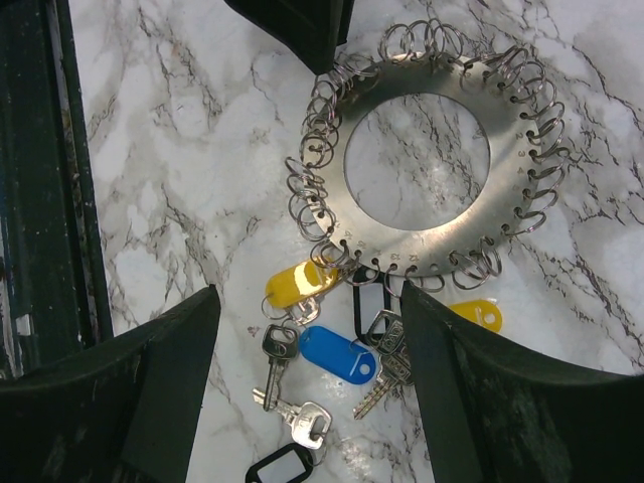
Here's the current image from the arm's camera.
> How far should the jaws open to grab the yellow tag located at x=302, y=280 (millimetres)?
about 22 mm
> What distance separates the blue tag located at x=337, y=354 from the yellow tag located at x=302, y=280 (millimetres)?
about 50 mm
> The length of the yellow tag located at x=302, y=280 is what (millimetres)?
about 47 mm
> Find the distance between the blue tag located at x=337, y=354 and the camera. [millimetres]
about 235 mm
